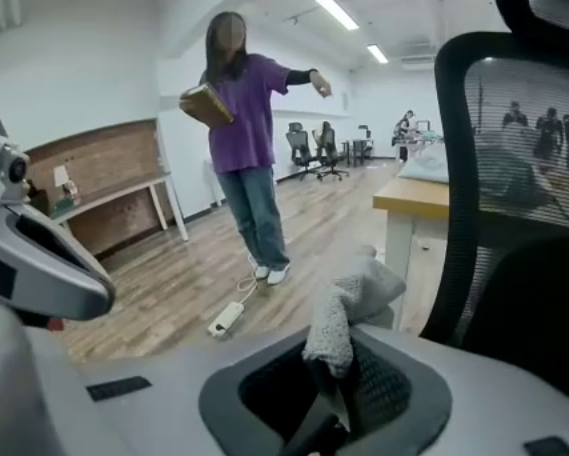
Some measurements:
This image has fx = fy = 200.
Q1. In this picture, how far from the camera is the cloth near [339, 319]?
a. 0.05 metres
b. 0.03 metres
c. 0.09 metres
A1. c

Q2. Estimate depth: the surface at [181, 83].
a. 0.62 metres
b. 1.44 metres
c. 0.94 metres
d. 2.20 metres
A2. d

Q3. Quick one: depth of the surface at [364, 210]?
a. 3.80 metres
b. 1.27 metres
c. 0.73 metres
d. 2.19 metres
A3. d

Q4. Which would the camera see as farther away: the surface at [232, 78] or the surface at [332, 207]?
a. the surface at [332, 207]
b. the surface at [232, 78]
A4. a

